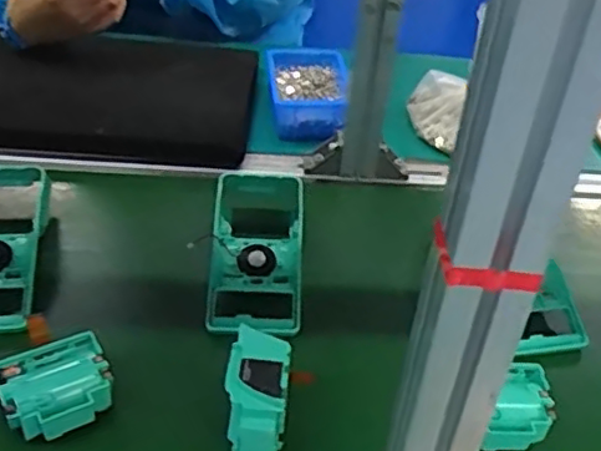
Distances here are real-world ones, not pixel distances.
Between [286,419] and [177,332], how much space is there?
0.140m

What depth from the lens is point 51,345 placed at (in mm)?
573

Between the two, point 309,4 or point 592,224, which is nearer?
point 592,224

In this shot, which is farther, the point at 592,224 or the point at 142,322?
the point at 592,224

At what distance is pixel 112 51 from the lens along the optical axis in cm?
102.6

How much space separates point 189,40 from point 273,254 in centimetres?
56.4

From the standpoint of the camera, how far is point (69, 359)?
1.850 feet

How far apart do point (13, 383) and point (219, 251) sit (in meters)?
0.220

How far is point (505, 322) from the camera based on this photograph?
1.067 feet

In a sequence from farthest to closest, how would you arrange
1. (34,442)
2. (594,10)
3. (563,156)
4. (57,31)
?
(57,31), (34,442), (563,156), (594,10)

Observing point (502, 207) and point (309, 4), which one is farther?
point (309, 4)

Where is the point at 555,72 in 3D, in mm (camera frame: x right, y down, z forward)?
(89, -53, 249)

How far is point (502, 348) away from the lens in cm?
33.6

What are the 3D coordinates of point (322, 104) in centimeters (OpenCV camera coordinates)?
(2.7, -14.6, 87.7)

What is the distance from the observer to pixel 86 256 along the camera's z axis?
0.734 metres

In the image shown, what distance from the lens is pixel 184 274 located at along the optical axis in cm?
70.9

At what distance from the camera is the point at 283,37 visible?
123.0cm

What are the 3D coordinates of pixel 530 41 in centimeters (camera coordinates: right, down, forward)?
(7.8, -6.2, 24.3)

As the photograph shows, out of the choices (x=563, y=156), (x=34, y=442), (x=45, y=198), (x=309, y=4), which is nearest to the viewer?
(x=563, y=156)

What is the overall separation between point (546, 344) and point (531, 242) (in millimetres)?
364

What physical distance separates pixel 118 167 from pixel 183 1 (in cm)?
36.5

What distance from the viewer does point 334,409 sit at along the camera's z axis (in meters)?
0.554

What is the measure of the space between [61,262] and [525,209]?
0.540 metres
